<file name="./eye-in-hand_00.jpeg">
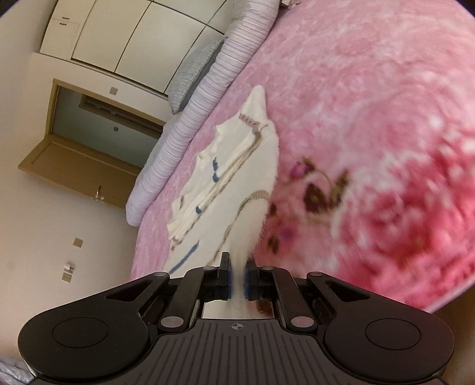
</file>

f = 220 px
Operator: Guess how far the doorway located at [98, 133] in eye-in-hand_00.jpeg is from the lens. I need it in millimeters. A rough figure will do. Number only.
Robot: 3190
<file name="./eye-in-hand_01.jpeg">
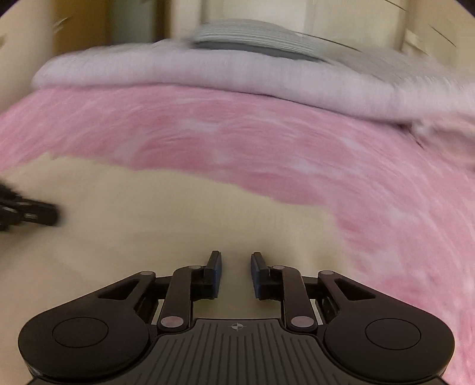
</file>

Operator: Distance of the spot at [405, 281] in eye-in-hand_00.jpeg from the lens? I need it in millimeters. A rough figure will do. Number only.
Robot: 141
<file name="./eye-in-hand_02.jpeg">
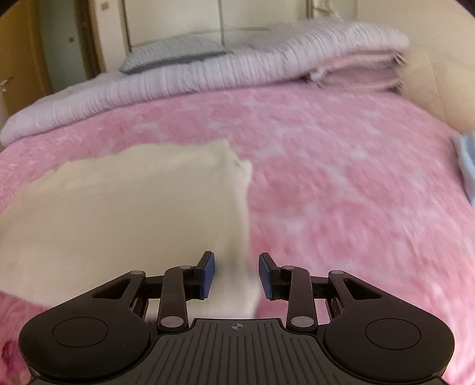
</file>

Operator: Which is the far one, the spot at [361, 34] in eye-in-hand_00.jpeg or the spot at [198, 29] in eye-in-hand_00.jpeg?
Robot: spot at [198, 29] in eye-in-hand_00.jpeg
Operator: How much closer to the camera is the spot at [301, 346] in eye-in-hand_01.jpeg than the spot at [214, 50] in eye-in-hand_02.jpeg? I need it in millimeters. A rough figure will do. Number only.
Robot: 647
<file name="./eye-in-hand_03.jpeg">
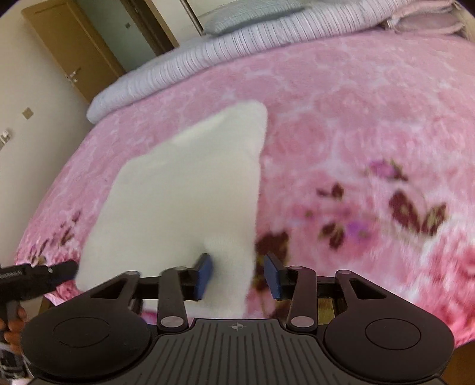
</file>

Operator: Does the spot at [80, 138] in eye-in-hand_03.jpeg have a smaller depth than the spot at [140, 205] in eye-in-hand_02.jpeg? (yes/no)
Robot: No
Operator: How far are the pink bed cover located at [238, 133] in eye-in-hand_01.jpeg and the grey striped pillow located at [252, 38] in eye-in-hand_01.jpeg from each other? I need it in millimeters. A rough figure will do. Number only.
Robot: 387
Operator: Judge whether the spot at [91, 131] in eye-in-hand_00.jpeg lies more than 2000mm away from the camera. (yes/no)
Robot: Yes
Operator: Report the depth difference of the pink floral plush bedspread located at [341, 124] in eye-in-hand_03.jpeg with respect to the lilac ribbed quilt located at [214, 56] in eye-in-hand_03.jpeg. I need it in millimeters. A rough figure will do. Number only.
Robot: -405
